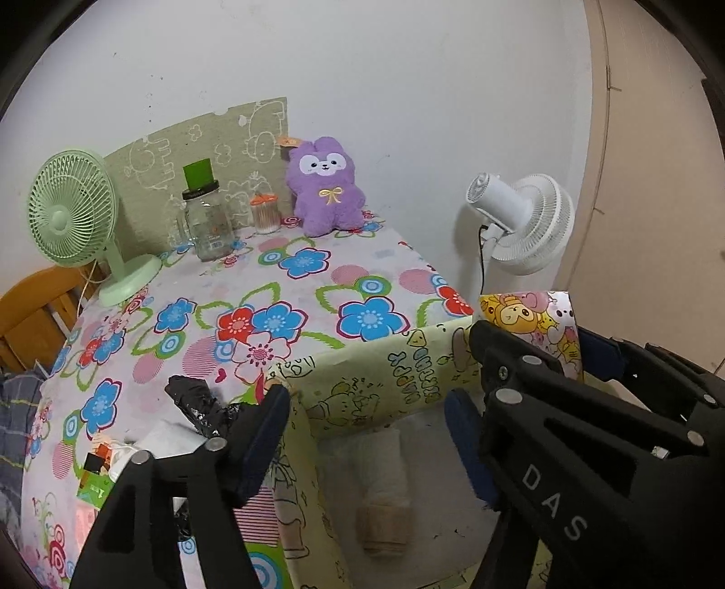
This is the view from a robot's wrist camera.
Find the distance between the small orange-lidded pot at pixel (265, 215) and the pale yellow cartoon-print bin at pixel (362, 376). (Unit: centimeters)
Approximately 46.1 cm.

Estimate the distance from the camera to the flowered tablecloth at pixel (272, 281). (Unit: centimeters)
Approximately 39.2 cm.

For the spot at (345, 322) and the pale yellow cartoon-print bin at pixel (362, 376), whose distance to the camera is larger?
The spot at (345, 322).

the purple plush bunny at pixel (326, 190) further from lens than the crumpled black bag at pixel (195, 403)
Yes.

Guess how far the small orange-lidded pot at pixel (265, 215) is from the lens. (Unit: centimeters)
Approximately 50.5 cm.

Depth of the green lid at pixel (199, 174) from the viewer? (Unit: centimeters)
Approximately 36.9 cm.

